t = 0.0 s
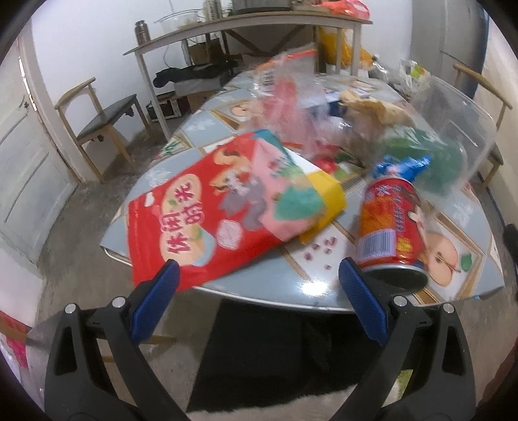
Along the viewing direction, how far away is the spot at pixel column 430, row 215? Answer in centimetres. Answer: 18.8 centimetres.
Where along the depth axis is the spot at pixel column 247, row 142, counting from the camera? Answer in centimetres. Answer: 21.3 centimetres.
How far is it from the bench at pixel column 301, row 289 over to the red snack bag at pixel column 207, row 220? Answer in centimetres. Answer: 11.2 centimetres.
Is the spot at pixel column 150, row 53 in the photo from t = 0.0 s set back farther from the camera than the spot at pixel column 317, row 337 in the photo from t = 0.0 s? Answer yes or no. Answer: Yes.
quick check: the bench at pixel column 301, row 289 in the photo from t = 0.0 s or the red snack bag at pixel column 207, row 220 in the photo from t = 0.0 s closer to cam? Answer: The bench.
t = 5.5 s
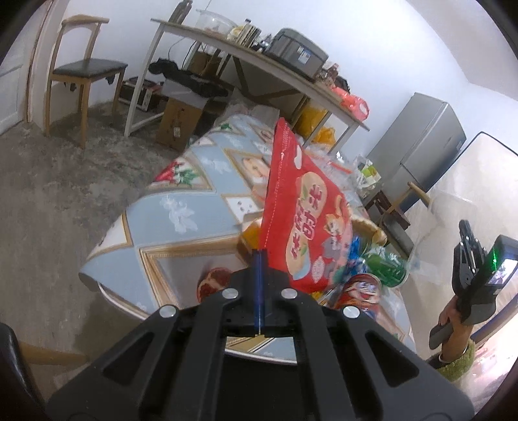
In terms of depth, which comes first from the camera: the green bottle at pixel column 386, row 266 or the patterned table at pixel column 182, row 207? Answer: The patterned table.
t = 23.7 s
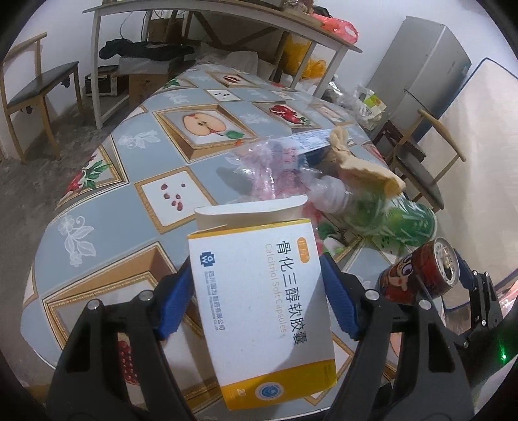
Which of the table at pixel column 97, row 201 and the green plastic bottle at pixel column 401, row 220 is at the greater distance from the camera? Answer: The green plastic bottle.
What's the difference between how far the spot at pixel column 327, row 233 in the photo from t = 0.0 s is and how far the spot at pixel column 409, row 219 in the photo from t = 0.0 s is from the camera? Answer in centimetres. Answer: 7.5 centimetres.
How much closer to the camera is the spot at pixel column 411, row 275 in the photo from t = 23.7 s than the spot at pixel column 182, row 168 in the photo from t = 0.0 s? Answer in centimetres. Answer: 12.4 centimetres.
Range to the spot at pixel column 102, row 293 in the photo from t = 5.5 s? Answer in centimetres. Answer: 12.3 centimetres.
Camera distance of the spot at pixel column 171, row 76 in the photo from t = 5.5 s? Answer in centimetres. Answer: 87.8 centimetres.
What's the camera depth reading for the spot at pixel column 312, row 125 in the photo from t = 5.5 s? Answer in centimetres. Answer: 172.3 centimetres.
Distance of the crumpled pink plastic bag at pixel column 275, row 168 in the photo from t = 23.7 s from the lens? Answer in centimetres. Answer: 20.6 centimetres.
